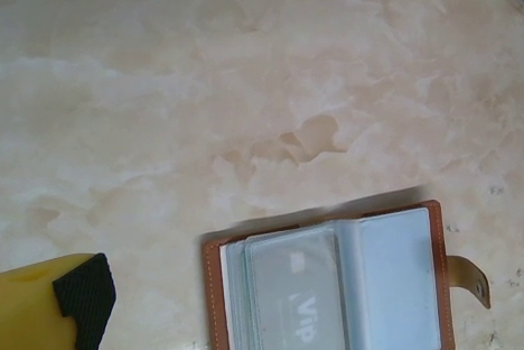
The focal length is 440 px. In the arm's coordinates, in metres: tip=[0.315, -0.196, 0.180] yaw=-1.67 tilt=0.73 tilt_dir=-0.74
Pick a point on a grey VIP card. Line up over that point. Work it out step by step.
Grey VIP card: pixel (292, 300)
Spot straight below the gripper: (182, 210)
Gap right in the image ≈ 0.060 m
Gap up in the image ≈ -0.052 m
Image right, in the arm's axes = (cos(yaw), sin(yaw)) = (cos(-1.67), sin(-1.67)) = (-0.099, -0.995)
Image up, in the arm's axes = (-sin(yaw), cos(yaw)) = (0.995, -0.099)
Move = gap right × image right + gap up × image up = 0.060 × (-0.099, -0.995) + (-0.052) × (0.995, -0.099) = (-0.058, -0.055) m
Goal = tip + move = (0.315, -0.196) + (-0.058, -0.055) = (0.257, -0.251) m
Distance to move = √((-0.058)² + (-0.055)²) = 0.080 m
Lined up before moving (within 0.02 m)? 0.080 ≥ 0.02, so no
